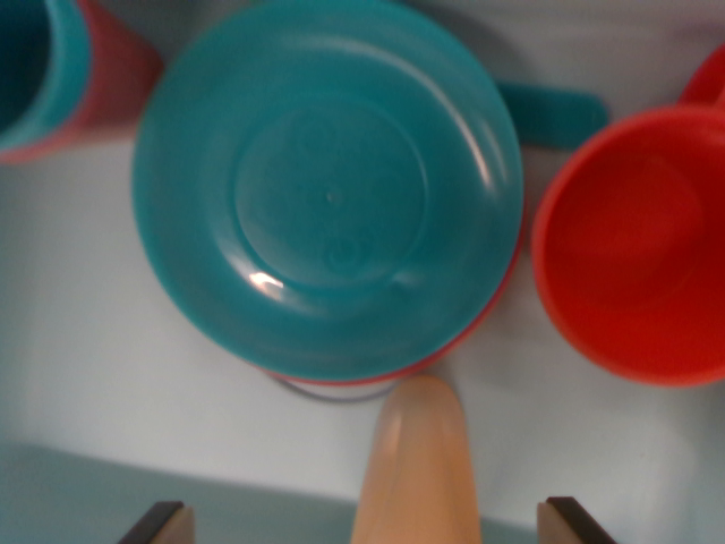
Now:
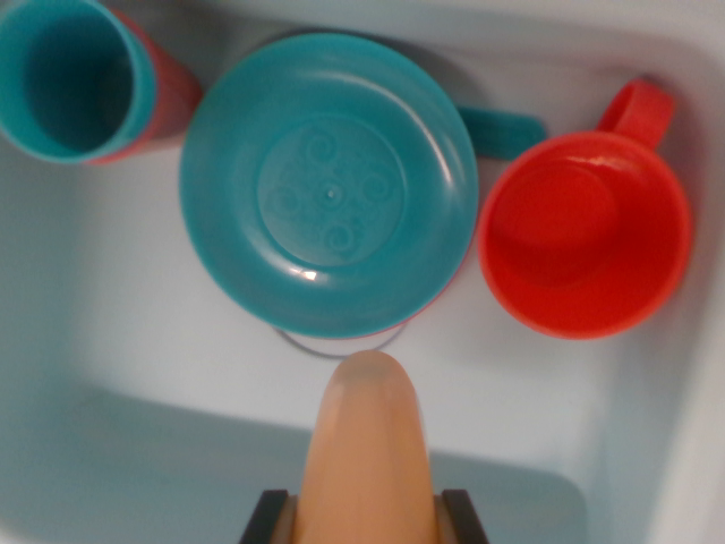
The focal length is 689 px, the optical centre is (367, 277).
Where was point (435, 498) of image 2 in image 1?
on the gripper
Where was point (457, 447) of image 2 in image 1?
out of view
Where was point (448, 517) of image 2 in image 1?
on the gripper
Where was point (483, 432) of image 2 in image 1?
out of view
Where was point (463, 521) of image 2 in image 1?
on the gripper
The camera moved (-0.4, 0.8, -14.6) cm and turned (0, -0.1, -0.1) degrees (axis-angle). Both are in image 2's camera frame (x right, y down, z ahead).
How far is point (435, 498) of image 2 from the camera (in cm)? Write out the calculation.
In image 1: it moves with the camera, so can't triangulate
Depth: about 14.6 cm
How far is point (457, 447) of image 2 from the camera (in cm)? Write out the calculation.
In image 1: out of view, so can't triangulate
Depth: about 34.9 cm
